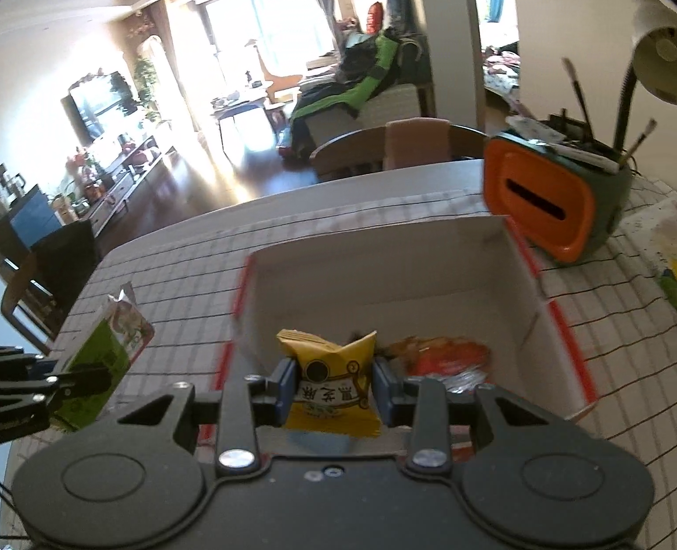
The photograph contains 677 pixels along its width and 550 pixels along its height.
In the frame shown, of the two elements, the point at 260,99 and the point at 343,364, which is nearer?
the point at 343,364

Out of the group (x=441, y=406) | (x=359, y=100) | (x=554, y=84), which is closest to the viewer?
(x=441, y=406)

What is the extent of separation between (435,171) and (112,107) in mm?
3998

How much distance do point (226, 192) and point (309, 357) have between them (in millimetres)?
2723

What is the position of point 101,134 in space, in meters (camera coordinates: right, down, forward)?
(-2.576, -1.571, 2.634)

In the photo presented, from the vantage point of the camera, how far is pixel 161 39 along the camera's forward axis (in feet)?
10.134

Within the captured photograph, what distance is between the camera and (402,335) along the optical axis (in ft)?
1.147

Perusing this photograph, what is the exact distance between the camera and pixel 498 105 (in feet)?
9.231

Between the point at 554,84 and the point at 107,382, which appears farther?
the point at 554,84

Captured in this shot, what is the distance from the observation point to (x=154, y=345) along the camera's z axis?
16.49 inches

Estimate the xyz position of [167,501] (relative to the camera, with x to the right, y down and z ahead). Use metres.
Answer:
(-0.028, 0.037, 0.039)

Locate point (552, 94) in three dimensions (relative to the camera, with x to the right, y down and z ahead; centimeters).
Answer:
(63.8, -54.7, 71.2)

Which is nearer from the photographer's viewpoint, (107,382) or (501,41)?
(107,382)

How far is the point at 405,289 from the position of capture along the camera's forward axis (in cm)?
37.0

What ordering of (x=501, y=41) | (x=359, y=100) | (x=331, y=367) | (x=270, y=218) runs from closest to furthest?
(x=331, y=367), (x=270, y=218), (x=359, y=100), (x=501, y=41)

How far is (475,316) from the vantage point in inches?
13.53

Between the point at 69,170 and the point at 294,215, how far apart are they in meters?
3.115

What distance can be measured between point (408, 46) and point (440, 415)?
208.9 centimetres

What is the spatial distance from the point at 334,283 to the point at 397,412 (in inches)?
10.99

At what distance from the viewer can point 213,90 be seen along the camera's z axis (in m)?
3.757

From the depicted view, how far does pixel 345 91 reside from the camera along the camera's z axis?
1.664 m

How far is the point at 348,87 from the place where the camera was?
1667 millimetres

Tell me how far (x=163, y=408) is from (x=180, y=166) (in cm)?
409.9
